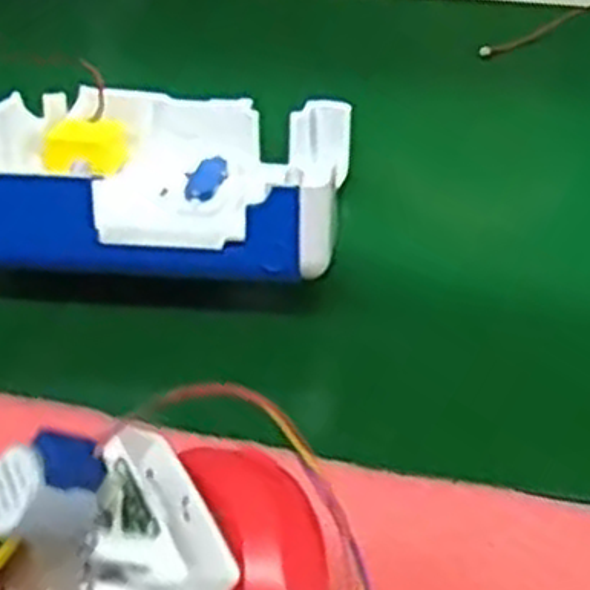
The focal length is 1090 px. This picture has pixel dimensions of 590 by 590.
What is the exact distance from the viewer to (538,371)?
1031mm

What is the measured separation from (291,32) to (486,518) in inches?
21.27

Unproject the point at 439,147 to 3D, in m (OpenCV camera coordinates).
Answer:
(0.126, -0.129, 0.939)

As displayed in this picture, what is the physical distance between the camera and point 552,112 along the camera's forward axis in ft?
3.078

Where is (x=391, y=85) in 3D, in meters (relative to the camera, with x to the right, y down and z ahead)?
(0.080, -0.174, 0.888)

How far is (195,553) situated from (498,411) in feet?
2.563

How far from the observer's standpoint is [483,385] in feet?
3.367

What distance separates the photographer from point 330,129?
56.5 cm

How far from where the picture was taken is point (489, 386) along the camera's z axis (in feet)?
3.377

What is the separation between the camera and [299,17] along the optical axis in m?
0.835

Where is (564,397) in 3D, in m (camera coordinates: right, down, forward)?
(0.254, 0.096, 1.022)

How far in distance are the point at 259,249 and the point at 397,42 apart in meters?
0.455

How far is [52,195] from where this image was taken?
471 mm

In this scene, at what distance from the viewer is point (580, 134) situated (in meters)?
0.946

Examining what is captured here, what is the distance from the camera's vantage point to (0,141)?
0.551 meters

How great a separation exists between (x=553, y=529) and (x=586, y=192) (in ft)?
2.076
